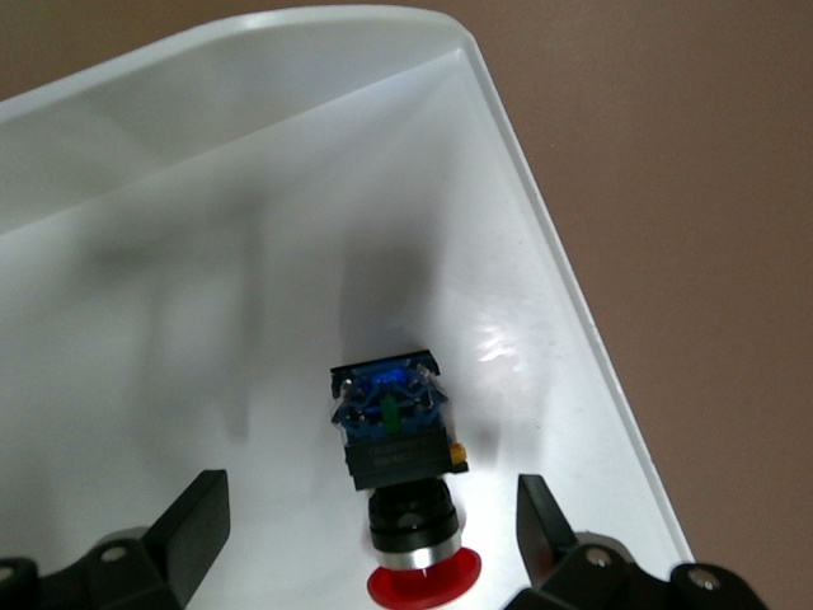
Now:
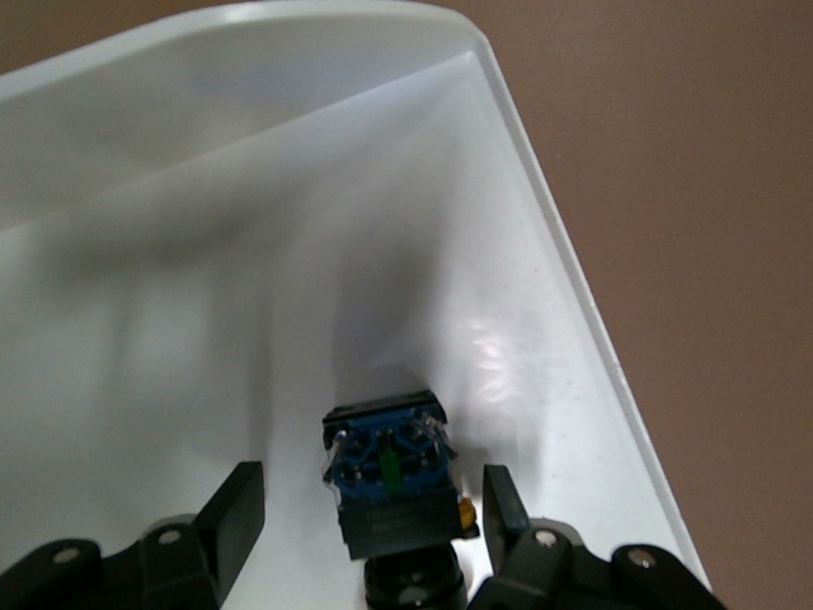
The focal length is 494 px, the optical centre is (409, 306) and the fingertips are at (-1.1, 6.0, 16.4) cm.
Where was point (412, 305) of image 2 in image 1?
[409, 275]
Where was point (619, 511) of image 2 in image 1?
[597, 459]
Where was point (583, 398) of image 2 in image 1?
[564, 357]
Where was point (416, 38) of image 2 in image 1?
[409, 38]
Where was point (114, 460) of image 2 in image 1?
[153, 412]
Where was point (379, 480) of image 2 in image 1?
[380, 422]
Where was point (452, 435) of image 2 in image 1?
[444, 384]
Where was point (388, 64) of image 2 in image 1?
[384, 62]
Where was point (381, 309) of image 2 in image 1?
[382, 278]
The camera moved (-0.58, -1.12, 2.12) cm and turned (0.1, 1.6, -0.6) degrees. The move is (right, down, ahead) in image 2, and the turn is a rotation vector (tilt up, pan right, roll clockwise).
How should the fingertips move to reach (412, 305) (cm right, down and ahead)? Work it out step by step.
Same point in image 1: (409, 275)
Lens distortion: small
Without the rotation = (409, 275) rotated by (-0.1, -1.6, 0.6) degrees = (396, 276)
Parallax in y = 276 − 305 = -29 px
Pixels from centre = 276 − 306 = -30 px
Depth = (focal length × move down − pixels from centre × move ahead) / parallax = (494 × (-1.12) − (-30) × 2.12) / (-29) = (-553.28 − (-63.6)) / (-29) = -489.68 / (-29) = 16.9 cm
Right of the camera = (x − centre x) × depth / focal length = (412 − 409) × 16.9 / 494 = 0.1 cm
Down from the camera = (y − centre y) × depth / focal length = (305 − 306) × 16.9 / 494 = 0.0 cm
Offset = (right, down, depth) − fingertips = (0.1, 0.0, 16.9) − (-1.1, 6.0, 16.4) = (1.2, -6.0, 0.5) cm
Between the fingers? no
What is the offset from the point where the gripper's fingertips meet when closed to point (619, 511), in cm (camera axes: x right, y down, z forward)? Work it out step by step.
Same point in image 1: (597, 459)
Lens distortion: small
Without the rotation = (597, 459) rotated by (-0.1, -1.6, 0.6) degrees = (580, 460)
Parallax in y = 460 − 511 = -51 px
Pixels from centre = 460 − 306 = 154 px
Depth = (focal length × move down − pixels from centre × move ahead) / parallax = (494 × (-1.12) − 154 × 2.12) / (-51) = (-553.28 − 326.48) / (-51) = -879.76 / (-51) = 17.3 cm
Right of the camera = (x − centre x) × depth / focal length = (619 − 409) × 17.3 / 494 = 7.4 cm
Down from the camera = (y − centre y) × depth / focal length = (511 − 306) × 17.3 / 494 = 7.2 cm
Offset = (right, down, depth) − fingertips = (7.4, 7.2, 17.3) − (-1.1, 6.0, 16.4) = (8.5, 1.2, 0.9) cm
Between the fingers? no
